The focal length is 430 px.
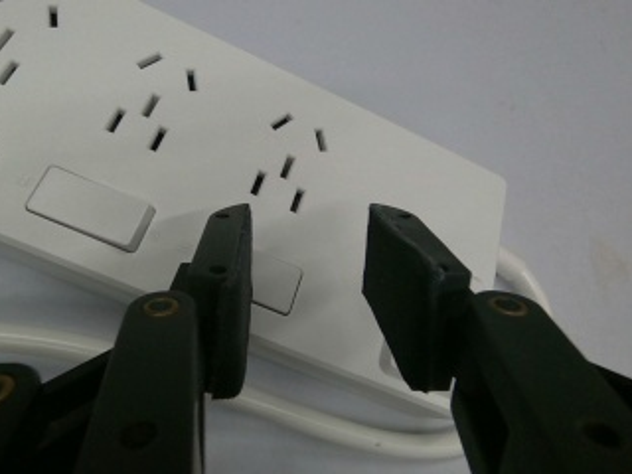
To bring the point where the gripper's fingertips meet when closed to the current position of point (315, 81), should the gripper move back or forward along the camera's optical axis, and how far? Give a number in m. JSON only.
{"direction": "forward", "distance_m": 0.060}

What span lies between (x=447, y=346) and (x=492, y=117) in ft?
0.496

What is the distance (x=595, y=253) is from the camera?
7.74 inches

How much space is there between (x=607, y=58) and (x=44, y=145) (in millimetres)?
273

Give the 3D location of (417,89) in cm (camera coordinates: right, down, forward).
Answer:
(4.3, -6.4, 18.9)

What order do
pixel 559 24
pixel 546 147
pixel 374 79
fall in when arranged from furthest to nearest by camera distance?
1. pixel 559 24
2. pixel 546 147
3. pixel 374 79

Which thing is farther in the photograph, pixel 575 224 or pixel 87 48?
pixel 575 224

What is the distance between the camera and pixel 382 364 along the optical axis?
122 mm

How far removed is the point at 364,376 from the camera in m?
0.120

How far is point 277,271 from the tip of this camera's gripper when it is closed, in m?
0.016

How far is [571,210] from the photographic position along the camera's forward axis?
0.199 meters

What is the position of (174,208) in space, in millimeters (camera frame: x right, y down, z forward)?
(-39, -8, 116)

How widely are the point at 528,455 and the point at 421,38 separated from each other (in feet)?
0.615

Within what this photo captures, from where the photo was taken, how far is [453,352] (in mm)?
80

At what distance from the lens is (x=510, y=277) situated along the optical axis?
16.9cm

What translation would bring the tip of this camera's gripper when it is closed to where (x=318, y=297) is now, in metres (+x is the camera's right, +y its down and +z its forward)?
(0.000, 0.015, 0.010)

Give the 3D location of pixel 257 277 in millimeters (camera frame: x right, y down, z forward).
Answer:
(-16, 11, 117)

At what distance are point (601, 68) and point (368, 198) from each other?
0.183 m

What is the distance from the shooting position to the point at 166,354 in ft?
0.194

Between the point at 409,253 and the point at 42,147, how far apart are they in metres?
0.098

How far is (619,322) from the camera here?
0.623 feet

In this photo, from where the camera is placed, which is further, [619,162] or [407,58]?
[619,162]

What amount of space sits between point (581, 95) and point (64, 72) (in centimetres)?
23.3

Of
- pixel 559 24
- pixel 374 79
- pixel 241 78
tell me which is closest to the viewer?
pixel 241 78

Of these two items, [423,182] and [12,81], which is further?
[423,182]

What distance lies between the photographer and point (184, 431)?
4.8 cm

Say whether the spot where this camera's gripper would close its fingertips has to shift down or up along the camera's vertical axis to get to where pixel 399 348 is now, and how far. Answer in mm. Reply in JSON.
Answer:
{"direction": "down", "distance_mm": 20}
